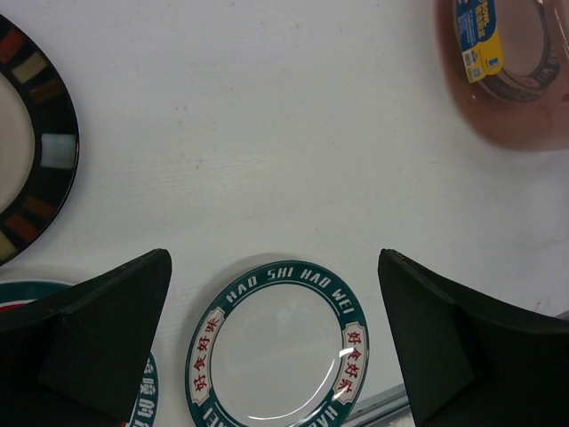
Determine if the end effector, advanced 80 millimetres along its pointing direction, would still be short of the plate at pixel (277,353).
Nope.
